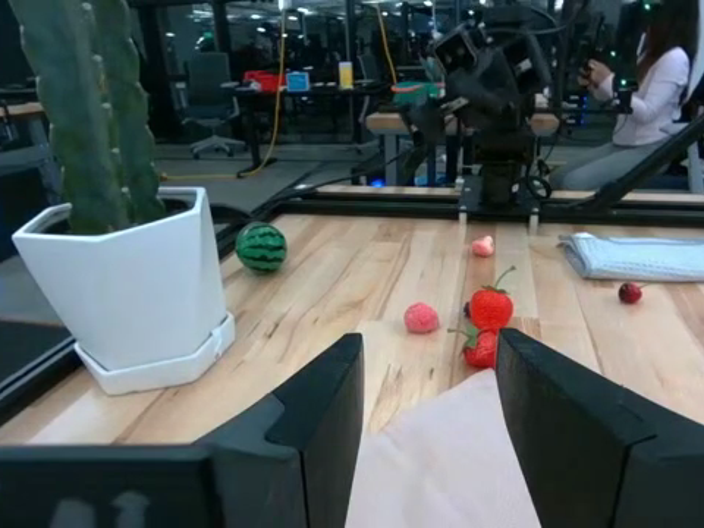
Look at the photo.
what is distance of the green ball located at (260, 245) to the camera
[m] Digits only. 0.580
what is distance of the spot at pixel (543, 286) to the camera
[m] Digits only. 0.526
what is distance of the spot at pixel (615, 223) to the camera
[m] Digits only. 0.684
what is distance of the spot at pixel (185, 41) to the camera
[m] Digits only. 4.466
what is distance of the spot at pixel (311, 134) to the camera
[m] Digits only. 4.441
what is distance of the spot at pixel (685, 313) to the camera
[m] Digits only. 0.453
